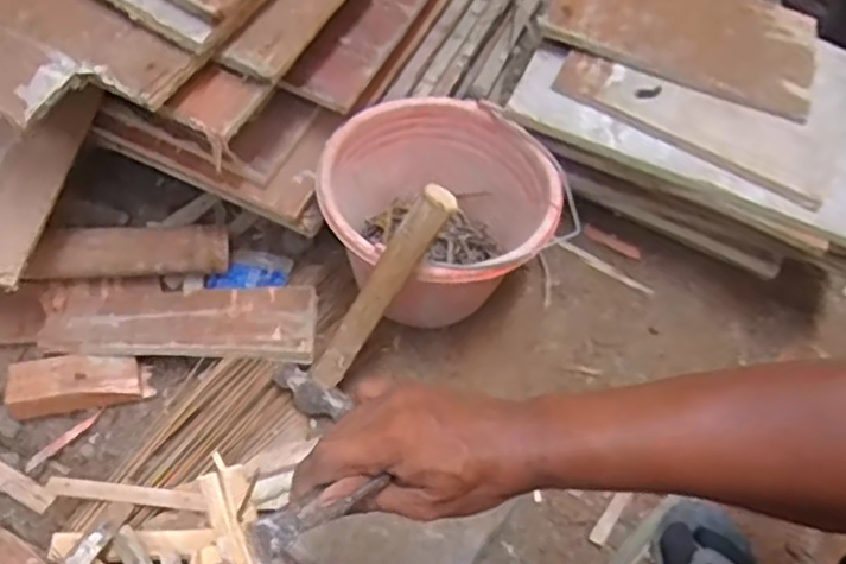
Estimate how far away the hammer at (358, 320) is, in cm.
75.6
